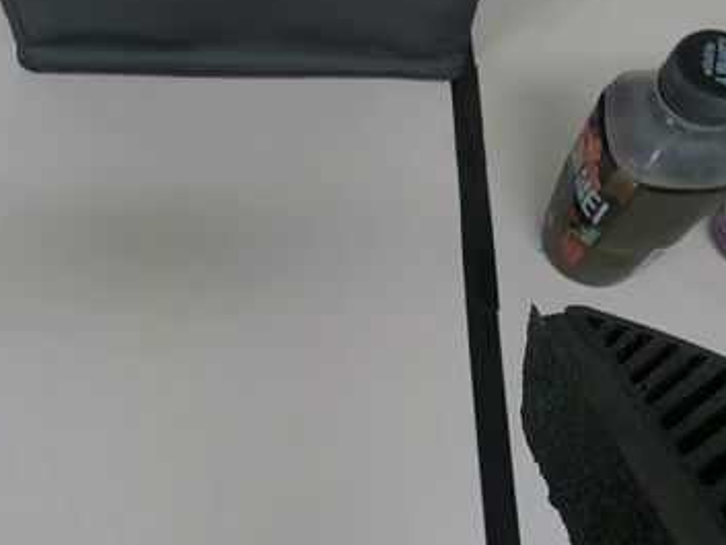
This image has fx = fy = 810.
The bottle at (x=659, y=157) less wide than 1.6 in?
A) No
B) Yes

A) No

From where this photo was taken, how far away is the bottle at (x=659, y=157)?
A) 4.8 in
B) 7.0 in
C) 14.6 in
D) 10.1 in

C) 14.6 in

